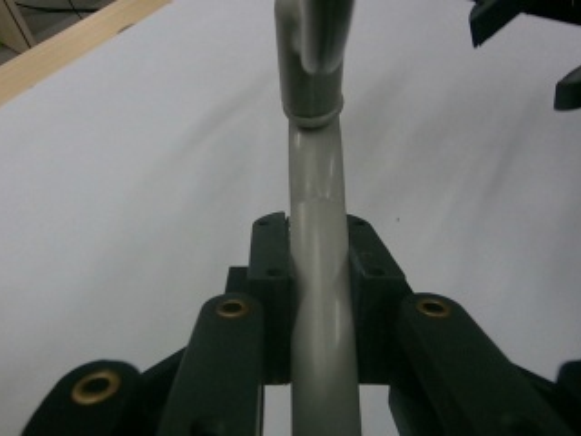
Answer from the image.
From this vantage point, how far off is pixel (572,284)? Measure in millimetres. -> 267
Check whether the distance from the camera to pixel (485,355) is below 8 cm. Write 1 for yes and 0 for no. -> 1
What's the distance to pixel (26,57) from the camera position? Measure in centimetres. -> 43.3
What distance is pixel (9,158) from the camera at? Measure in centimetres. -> 32.2
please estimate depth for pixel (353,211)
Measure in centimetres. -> 29.7
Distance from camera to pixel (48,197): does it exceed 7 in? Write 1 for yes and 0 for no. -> 1
